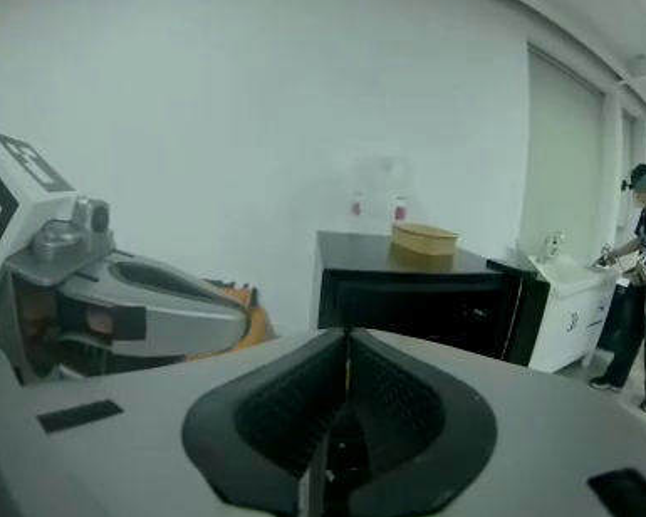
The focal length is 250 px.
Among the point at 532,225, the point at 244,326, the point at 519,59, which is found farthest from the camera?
the point at 532,225

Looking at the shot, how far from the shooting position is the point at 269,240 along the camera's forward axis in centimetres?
124.3

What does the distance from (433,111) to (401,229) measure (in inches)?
39.40

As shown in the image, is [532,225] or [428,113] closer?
[428,113]

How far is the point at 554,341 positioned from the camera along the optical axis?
111.9 centimetres

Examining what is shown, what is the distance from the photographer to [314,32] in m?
0.956

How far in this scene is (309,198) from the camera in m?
1.204

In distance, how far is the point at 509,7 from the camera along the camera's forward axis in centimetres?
93.3

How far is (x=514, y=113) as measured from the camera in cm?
117.2

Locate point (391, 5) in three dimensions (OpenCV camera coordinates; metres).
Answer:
(0.344, -1.370, 0.927)

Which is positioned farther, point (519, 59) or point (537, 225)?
point (537, 225)

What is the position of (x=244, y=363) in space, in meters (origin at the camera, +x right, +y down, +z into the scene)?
(-0.027, 0.036, 0.087)

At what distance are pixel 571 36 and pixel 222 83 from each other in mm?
2817

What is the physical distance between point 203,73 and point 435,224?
4.737ft

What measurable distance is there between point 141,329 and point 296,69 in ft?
4.232

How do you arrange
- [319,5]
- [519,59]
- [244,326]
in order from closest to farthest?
[244,326] < [319,5] < [519,59]

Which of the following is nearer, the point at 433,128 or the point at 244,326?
the point at 244,326

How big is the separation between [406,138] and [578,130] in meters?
1.982

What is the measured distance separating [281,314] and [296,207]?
566 millimetres

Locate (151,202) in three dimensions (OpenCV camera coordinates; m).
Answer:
(-0.846, -0.239, 1.129)

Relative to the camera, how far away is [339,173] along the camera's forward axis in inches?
46.59

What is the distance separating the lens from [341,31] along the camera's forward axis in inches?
37.90

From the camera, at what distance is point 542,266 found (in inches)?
54.51
